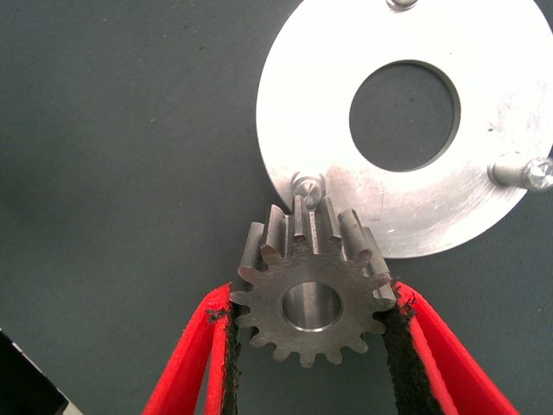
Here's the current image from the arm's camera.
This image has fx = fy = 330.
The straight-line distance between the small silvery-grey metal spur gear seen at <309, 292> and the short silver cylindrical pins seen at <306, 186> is 66mm.
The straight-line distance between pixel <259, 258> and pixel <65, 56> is 155mm.
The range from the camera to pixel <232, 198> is 172mm.
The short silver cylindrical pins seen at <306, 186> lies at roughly 149mm from the camera.
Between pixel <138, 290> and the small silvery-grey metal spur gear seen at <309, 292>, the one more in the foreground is the small silvery-grey metal spur gear seen at <309, 292>.
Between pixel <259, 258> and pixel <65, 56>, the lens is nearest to pixel <259, 258>.
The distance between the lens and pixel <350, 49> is 145mm.
